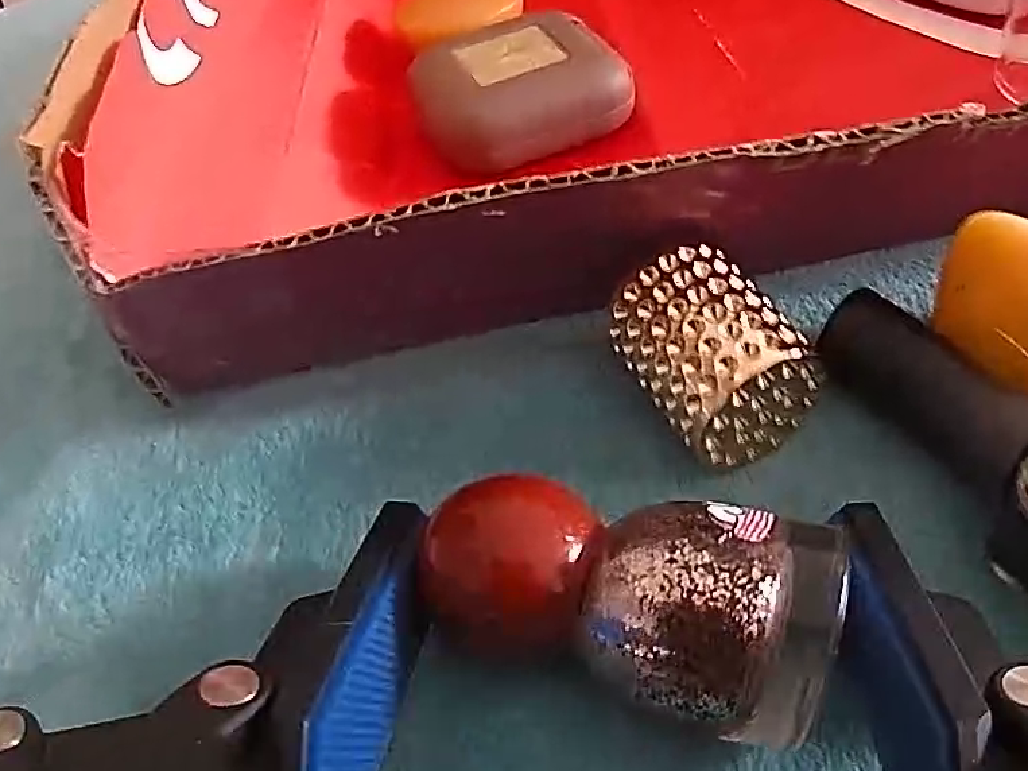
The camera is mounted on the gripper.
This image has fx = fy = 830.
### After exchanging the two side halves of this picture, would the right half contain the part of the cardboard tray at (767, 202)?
No

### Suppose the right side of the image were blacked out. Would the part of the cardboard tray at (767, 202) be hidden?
Yes

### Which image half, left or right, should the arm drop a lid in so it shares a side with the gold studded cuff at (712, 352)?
Right

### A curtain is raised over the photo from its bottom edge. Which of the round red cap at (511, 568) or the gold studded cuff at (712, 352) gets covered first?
The round red cap

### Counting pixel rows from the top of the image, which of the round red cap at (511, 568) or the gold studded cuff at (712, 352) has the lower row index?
The gold studded cuff

